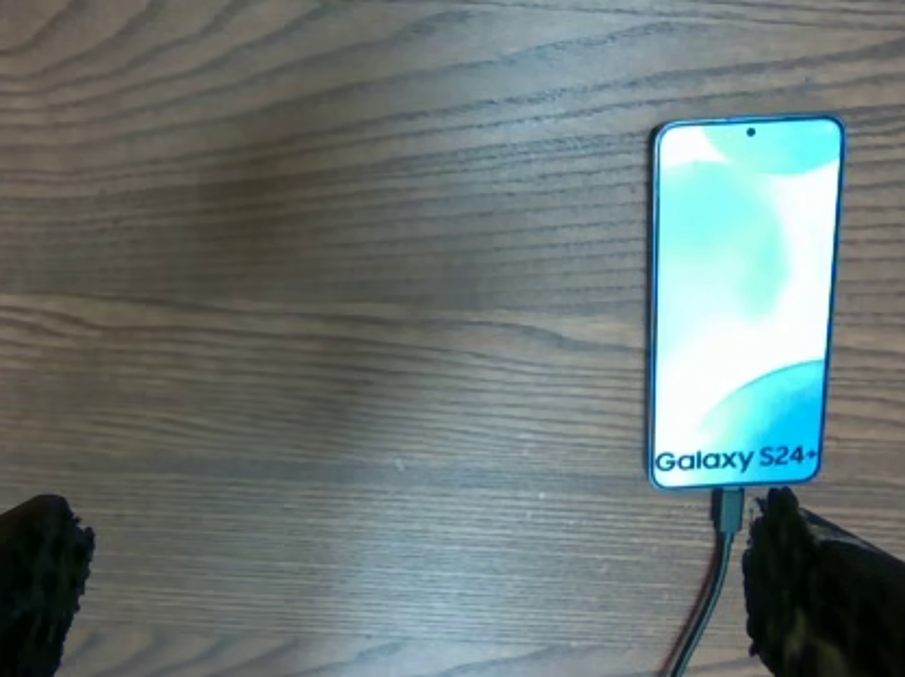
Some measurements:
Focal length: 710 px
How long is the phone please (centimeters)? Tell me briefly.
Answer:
About 15.6 centimetres, I think.
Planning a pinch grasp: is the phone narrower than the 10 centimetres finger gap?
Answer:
Yes
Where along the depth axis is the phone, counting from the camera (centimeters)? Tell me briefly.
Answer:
That's 27.7 centimetres.
